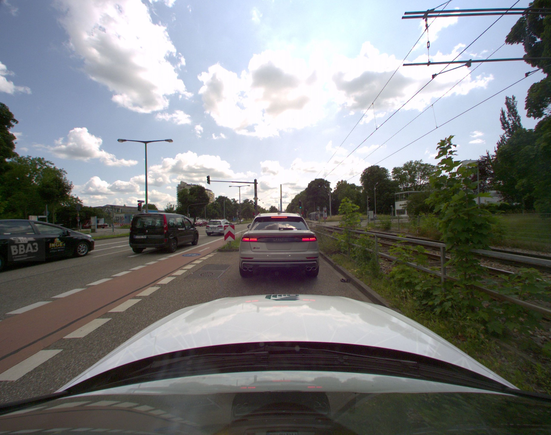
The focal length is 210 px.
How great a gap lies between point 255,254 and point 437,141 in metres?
3.77

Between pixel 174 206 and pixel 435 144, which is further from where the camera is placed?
pixel 174 206

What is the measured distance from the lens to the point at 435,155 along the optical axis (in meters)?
3.00

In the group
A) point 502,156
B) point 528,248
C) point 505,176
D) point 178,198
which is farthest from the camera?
point 178,198

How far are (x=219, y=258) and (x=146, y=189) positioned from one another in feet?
63.0

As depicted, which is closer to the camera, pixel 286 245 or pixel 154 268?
pixel 286 245

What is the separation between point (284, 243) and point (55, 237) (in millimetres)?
8745

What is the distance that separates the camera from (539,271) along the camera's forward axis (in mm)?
5245

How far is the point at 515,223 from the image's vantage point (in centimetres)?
1268

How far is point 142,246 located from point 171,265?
9.97ft

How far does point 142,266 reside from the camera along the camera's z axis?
6.49m

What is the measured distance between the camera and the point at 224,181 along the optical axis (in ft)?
74.1

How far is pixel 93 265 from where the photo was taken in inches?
272

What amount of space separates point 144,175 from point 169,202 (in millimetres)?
45932

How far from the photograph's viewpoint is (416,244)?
3.55 m

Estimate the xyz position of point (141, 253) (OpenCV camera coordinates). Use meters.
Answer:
(-6.01, 1.62, 8.99)

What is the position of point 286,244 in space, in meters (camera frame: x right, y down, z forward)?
(0.16, 0.62, 4.62)

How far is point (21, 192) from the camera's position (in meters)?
44.5

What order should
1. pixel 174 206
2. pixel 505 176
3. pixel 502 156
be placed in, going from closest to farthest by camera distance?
1. pixel 502 156
2. pixel 505 176
3. pixel 174 206

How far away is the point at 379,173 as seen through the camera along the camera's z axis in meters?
67.2

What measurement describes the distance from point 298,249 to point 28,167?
69.7 metres

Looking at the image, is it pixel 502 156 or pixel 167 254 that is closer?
pixel 167 254

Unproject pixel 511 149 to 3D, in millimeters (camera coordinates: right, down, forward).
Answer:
(12167, -3483, 10791)
